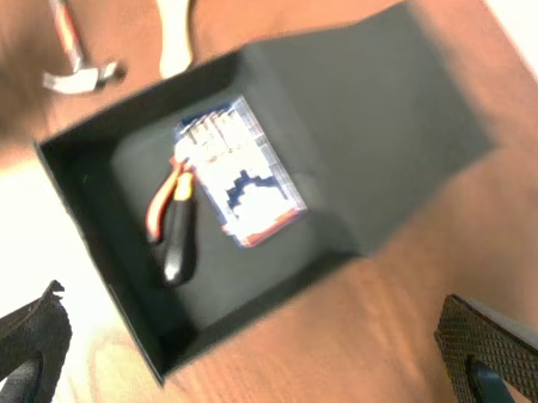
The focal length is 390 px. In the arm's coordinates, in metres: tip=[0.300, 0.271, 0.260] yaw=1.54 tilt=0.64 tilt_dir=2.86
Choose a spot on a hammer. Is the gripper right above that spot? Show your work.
Hammer: pixel (90, 78)
Going straight down, the gripper lands at: (197, 277)
Error right in the picture ≈ -0.108 m
Error up in the picture ≈ 0.184 m
Picture right, in the arm's axes = (cos(yaw), sin(yaw)) = (cos(1.54), sin(1.54)) = (0.031, 1.000)
Picture up, in the arm's axes = (-sin(yaw), cos(yaw)) = (-1.000, 0.031)
Move = error right * picture right + error up * picture up = -0.108 * (0.031, 1.000) + 0.184 * (-1.000, 0.031) = (-0.187, -0.102) m
Target = tip + move = (0.300, 0.271) + (-0.187, -0.102) = (0.113, 0.169) m
Length of the move = sqrt((-0.187)^2 + (-0.102)^2) = 0.213 m
Lined up (within 0.02 m)? 0.213 >= 0.02, so no
